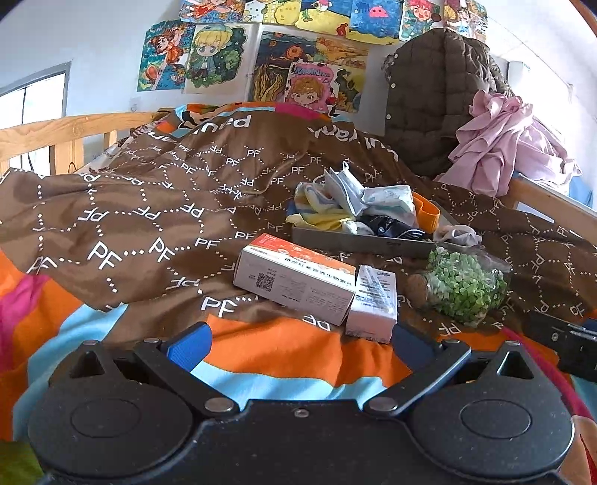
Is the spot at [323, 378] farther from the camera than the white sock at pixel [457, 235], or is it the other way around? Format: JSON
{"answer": "white sock at pixel [457, 235]"}
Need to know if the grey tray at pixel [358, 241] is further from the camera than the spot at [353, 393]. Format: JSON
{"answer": true}
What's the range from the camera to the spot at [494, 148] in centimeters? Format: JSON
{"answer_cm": 60.3}
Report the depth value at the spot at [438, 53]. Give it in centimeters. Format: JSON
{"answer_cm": 75.5}
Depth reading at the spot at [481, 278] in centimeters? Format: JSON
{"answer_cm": 33.9}
